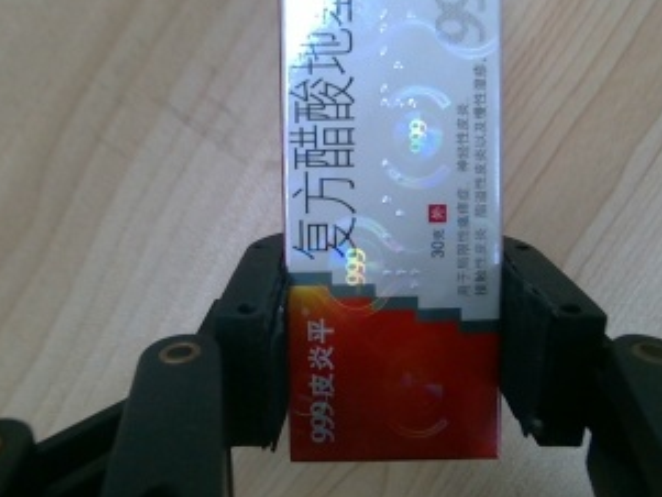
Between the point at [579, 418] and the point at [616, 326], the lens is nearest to the point at [579, 418].
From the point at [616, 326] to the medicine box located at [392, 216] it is 3.2 in.
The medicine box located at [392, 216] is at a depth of 3.5 in.
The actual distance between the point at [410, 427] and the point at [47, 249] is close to 4.5 in.
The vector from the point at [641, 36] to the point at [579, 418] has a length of 4.2 in.
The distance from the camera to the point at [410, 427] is 3.6 in.
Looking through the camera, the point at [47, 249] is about 5.5 in away.
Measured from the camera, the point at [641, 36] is 4.9 in away.
